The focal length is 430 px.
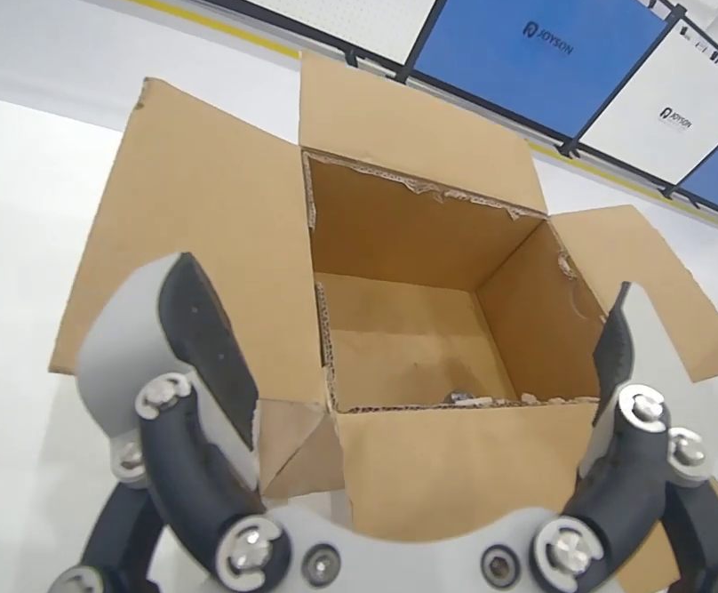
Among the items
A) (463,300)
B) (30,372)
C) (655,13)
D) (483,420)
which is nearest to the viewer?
(483,420)

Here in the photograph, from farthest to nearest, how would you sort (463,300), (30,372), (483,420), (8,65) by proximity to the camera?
(8,65)
(463,300)
(30,372)
(483,420)

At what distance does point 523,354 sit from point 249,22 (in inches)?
90.10

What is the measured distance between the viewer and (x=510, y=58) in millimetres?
2377

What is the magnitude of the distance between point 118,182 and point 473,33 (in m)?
2.591

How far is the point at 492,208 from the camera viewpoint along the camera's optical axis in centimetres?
45.0

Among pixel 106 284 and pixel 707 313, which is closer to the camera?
pixel 106 284

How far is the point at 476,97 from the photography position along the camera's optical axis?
2.573 metres

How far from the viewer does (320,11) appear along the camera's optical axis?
6.824 ft

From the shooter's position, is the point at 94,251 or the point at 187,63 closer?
the point at 94,251

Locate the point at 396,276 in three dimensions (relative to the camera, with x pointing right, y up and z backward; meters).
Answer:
(0.048, 0.025, -0.528)

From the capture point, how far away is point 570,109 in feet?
8.874

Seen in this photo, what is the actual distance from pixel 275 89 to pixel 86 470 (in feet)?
6.054

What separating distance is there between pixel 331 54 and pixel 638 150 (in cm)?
246.2

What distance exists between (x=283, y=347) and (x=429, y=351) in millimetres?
287

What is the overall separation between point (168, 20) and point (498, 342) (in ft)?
6.803

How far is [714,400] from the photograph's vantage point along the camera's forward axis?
5.826ft

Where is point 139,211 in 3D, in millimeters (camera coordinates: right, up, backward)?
(-111, 43, -223)

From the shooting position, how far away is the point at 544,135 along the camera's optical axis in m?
2.876

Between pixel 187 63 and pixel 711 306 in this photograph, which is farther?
pixel 187 63

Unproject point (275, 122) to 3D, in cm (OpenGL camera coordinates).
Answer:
(-33.5, 70.1, -170.2)

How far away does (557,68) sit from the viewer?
2.444m

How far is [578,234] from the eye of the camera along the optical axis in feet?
1.508
